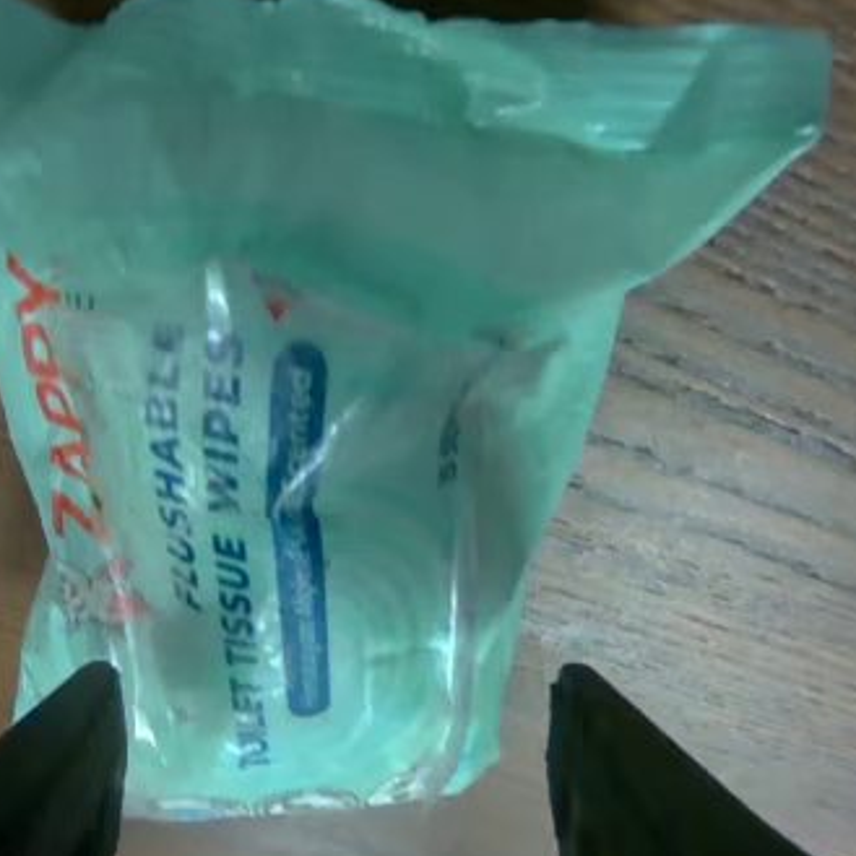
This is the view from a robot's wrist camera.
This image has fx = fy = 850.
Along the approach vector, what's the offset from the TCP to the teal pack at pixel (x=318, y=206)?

Roughly 0.010 m.

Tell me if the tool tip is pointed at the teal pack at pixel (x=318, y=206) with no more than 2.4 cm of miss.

No.

